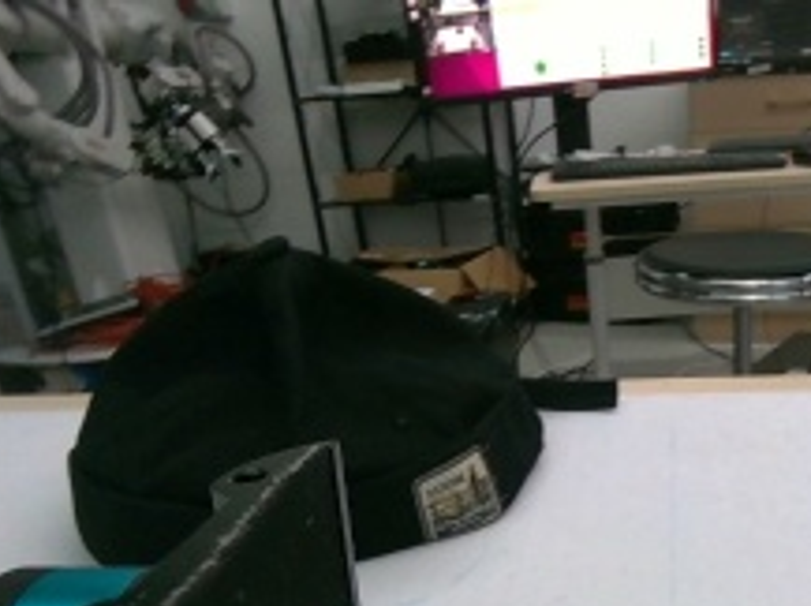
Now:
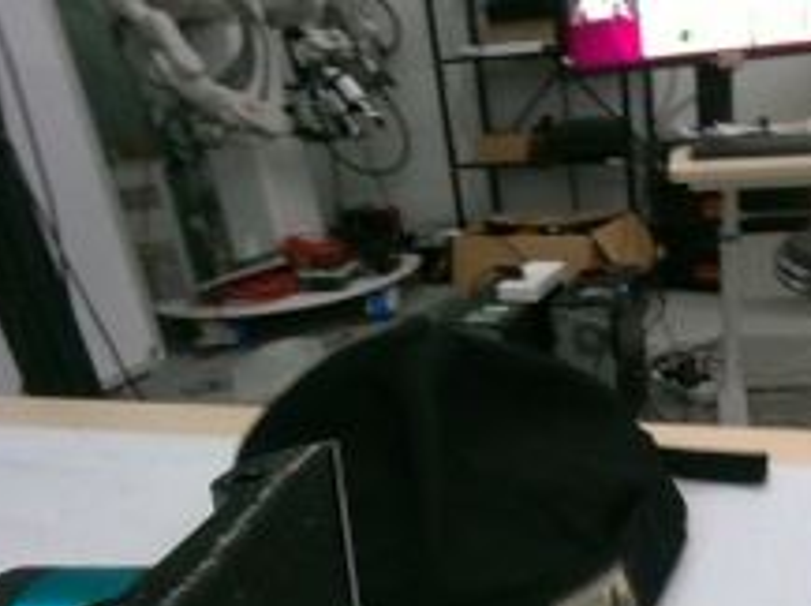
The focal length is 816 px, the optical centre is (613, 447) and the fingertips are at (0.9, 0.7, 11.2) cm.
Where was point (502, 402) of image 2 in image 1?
[362, 322]
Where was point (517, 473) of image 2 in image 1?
[378, 376]
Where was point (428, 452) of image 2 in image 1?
[289, 355]
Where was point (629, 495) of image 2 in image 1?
[486, 398]
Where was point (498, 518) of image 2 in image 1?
[361, 412]
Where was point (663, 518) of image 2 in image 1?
[519, 421]
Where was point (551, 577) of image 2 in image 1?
[413, 459]
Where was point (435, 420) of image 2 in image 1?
[295, 327]
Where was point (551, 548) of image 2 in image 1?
[412, 436]
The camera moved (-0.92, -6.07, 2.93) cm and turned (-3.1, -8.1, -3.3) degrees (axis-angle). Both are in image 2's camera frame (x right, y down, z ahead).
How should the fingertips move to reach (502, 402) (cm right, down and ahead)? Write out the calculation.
Same point in image 1: (362, 322)
Lens distortion: small
Without the rotation = (362, 322) rotated by (3.1, 8.1, 3.3) degrees = (490, 270)
Shift in y = 270 − 402 = -132 px
Pixels from centre = 270 − 447 = -177 px
Depth = (focal length × move down − pixels from centre × move ahead) / shift = (816 × (-6.07) − (-177) × 2.93) / (-132) = (-4953.12 − (-518.61)) / (-132) = -4434.51 / (-132) = 33.6 cm
Right of the camera = (x − centre x) × depth / focal length = (502 − 613) × 33.6 / 816 = -4.6 cm
Down from the camera = (y − centre y) × depth / focal length = (402 − 447) × 33.6 / 816 = -1.9 cm
Offset = (right, down, depth) − fingertips = (-4.6, -1.9, 33.6) − (0.9, 0.7, 11.2) = (-5.5, -2.6, 22.4) cm
Is that point where the fingertips would close? no
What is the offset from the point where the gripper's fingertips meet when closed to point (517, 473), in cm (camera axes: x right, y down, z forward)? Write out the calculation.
Same point in image 1: (378, 376)
Lens distortion: small
Without the rotation = (378, 376) rotated by (3.1, 8.1, 3.3) degrees = (503, 324)
Shift in y = 324 − 473 = -149 px
Pixels from centre = 324 − 447 = -123 px
Depth = (focal length × move down − pixels from centre × move ahead) / shift = (816 × (-6.07) − (-123) × 2.93) / (-149) = (-4953.12 − (-360.39)) / (-149) = -4592.73 / (-149) = 30.8 cm
Right of the camera = (x − centre x) × depth / focal length = (517 − 613) × 30.8 / 816 = -3.6 cm
Down from the camera = (y − centre y) × depth / focal length = (473 − 447) × 30.8 / 816 = 1.0 cm
Offset = (right, down, depth) − fingertips = (-3.6, 1.0, 30.8) − (0.9, 0.7, 11.2) = (-4.5, 0.3, 19.6) cm
Is that point where the fingertips would close? no
